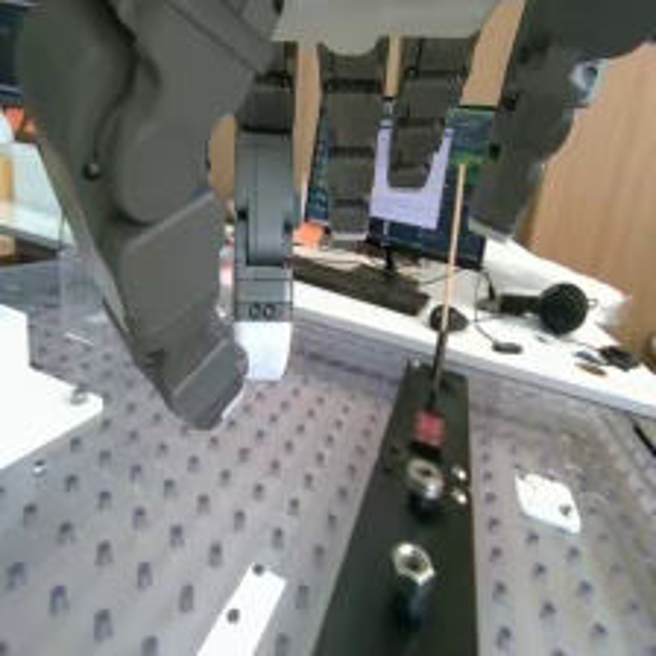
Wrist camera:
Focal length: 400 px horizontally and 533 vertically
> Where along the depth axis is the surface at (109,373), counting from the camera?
35.0 cm.
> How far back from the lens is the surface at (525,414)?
41.5 cm.
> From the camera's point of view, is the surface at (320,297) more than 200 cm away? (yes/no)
No.
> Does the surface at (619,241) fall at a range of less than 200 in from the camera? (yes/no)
Yes.
